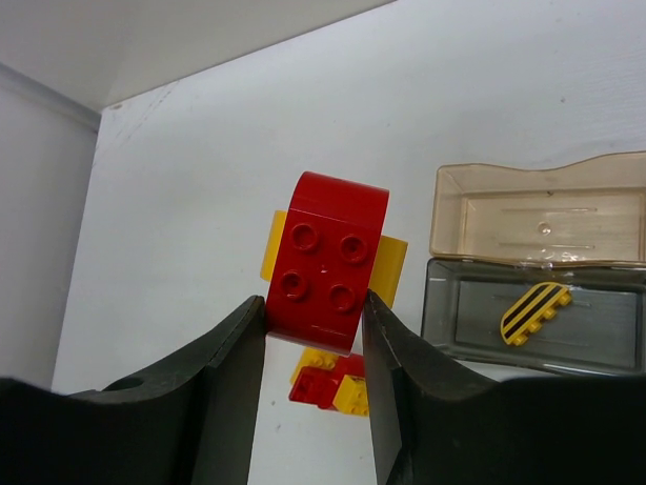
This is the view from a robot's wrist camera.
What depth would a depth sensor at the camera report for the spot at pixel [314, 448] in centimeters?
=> About 44.4 centimetres
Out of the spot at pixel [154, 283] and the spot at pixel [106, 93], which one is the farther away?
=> The spot at pixel [106, 93]
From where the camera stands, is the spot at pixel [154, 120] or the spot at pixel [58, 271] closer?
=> The spot at pixel [154, 120]
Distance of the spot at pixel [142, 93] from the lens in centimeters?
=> About 78.4 centimetres
